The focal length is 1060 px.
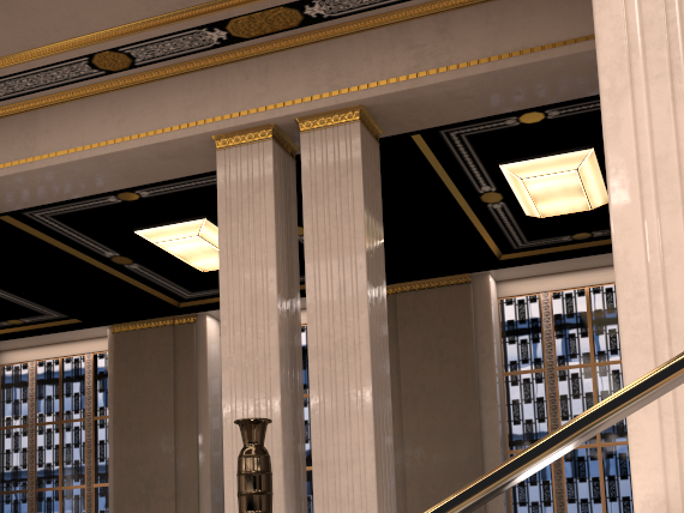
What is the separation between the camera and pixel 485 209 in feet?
51.1

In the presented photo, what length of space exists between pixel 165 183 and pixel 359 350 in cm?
400

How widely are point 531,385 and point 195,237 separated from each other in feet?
20.6

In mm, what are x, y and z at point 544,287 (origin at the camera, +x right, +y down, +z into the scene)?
(3410, 536, 18207)

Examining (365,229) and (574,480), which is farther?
(574,480)

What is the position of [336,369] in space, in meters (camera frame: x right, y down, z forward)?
(-0.06, 1.19, 11.16)

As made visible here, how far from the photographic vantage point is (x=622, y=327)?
3.88 metres

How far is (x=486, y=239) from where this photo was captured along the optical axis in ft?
54.9

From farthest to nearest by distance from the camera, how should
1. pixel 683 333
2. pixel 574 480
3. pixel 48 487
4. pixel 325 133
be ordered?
pixel 48 487
pixel 574 480
pixel 325 133
pixel 683 333

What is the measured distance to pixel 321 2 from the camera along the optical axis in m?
11.6

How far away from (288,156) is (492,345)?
648cm

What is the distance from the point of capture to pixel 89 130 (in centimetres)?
1290

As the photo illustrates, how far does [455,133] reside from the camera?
1310cm

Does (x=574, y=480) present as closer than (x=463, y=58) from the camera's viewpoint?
No

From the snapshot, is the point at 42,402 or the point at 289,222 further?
the point at 42,402

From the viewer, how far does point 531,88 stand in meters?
11.7

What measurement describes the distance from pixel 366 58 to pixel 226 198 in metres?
2.16

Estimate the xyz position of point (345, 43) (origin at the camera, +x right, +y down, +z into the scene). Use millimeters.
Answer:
(21, -2267, 12007)

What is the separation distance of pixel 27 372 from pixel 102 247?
246 inches

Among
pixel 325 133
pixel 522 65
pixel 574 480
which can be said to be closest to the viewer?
pixel 522 65

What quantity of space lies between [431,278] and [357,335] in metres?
7.15

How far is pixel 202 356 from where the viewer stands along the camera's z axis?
19.4 meters

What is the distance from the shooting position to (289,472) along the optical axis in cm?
1121
